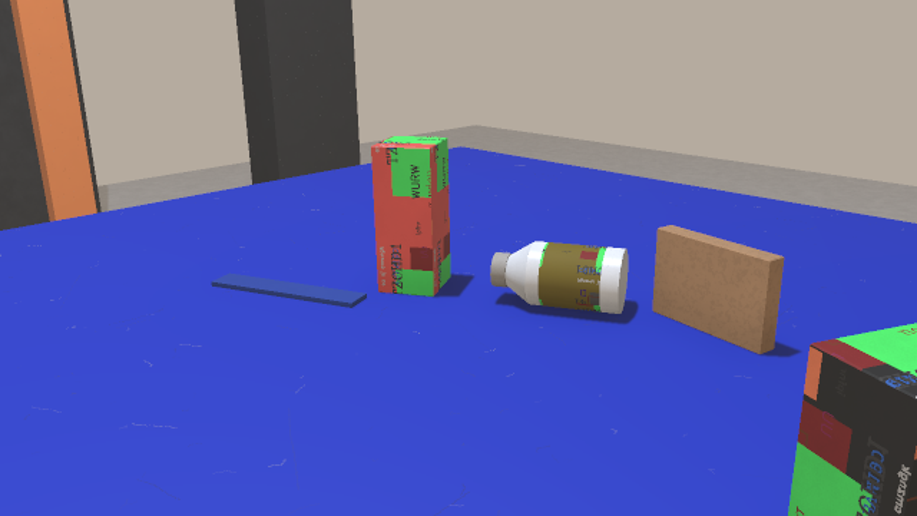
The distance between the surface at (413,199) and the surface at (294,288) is 14.1 centimetres.
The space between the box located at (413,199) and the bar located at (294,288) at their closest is 1.7 centimetres.
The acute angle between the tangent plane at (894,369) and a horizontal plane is 0 deg.
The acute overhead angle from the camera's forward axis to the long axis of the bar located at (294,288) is 66 deg.
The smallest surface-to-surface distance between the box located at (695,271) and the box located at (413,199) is 19.0 centimetres.
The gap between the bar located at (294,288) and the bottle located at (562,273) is 11.3 centimetres.
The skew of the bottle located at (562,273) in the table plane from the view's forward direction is 70 deg.
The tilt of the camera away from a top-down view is 72 deg.
